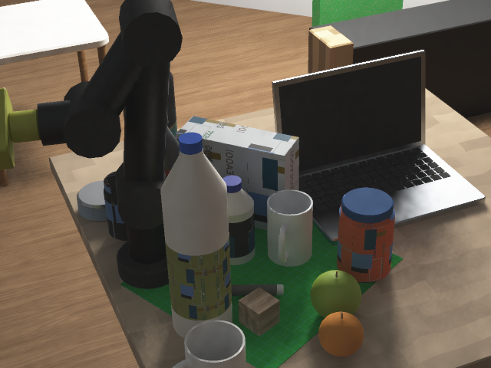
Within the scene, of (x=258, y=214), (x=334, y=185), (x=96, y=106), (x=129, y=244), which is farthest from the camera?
(x=334, y=185)

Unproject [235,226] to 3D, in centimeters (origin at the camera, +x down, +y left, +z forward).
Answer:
(6.6, 1.5, 136.6)

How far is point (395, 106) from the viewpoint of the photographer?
162.6 centimetres

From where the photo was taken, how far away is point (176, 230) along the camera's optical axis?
1164mm

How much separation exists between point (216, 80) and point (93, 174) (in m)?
1.952

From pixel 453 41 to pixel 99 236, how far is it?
1906 mm

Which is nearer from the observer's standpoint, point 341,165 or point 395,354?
point 395,354

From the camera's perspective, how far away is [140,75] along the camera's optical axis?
1190mm

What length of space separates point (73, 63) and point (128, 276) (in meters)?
2.506

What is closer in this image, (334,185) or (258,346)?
(258,346)

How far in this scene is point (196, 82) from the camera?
11.607 ft

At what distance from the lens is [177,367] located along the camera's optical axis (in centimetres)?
112.4

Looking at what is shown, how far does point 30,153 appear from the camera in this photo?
10.182ft

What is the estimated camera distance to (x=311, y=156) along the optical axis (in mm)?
1597

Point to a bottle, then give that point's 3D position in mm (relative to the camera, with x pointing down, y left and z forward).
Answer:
(196, 238), at (72, 64, 1163)

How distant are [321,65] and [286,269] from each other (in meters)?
1.352

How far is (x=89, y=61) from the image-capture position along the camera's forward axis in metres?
3.724

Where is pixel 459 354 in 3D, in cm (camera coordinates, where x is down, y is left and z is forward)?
(23.8, -29.8, 123.1)

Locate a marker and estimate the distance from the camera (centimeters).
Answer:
(252,287), 133.6 centimeters
